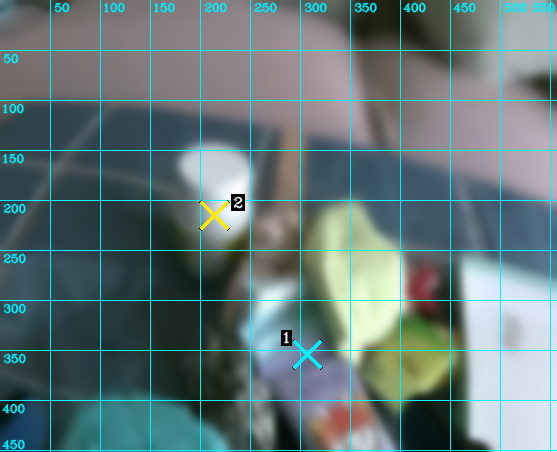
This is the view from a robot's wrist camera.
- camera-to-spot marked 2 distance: 27.9 centimetres
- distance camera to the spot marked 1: 24.6 centimetres
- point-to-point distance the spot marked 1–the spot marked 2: 10.9 centimetres
